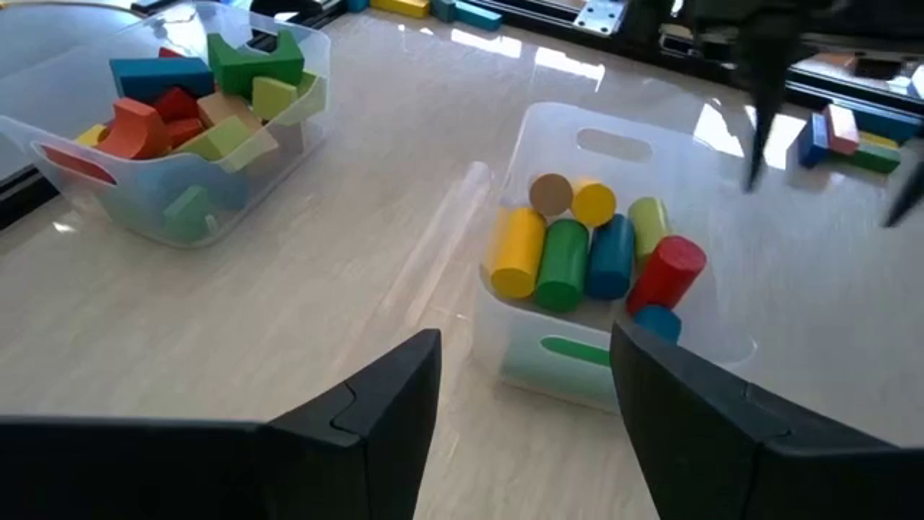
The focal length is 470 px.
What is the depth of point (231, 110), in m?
0.345
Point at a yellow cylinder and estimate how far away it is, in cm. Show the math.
Location: (514, 253)
Edge pixels: (490, 247), (540, 257)
Apparent size = sqrt((540 - 490)^2 + (257 - 247)^2) = 51 px
Actual size: about 3.3 cm
Depth = focal length * actual size / apparent size = 470 * 3.3 / 51 = 30.4 cm
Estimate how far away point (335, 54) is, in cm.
52.2
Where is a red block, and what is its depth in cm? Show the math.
Location: (674, 265)
Edge pixels: (644, 269), (684, 291)
Apparent size = sqrt((684 - 644)^2 + (291 - 269)^2) = 46 px
Actual size: about 2.6 cm
Depth = focal length * actual size / apparent size = 470 * 2.6 / 46 = 26.6 cm
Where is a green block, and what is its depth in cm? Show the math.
Location: (236, 65)
Edge pixels: (211, 67), (303, 63)
Apparent size = sqrt((303 - 211)^2 + (67 - 63)^2) = 92 px
Actual size: about 6.4 cm
Depth = focal length * actual size / apparent size = 470 * 6.4 / 92 = 32.7 cm
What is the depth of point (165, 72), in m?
0.333
